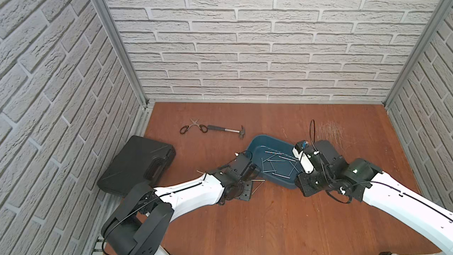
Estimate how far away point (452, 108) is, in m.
0.869
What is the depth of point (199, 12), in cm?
93.4
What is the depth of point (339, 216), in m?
0.889
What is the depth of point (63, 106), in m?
0.732
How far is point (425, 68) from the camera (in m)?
1.008
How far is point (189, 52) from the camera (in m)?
1.070
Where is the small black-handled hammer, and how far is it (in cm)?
(241, 132), 110.3 cm
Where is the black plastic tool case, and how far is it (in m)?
(140, 157), 0.965 m
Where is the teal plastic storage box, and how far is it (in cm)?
(277, 161), 102.2 cm
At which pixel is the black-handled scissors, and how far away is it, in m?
(184, 129), 1.120 m
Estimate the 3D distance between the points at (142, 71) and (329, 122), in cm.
86.9
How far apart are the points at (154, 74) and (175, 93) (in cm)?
13.1
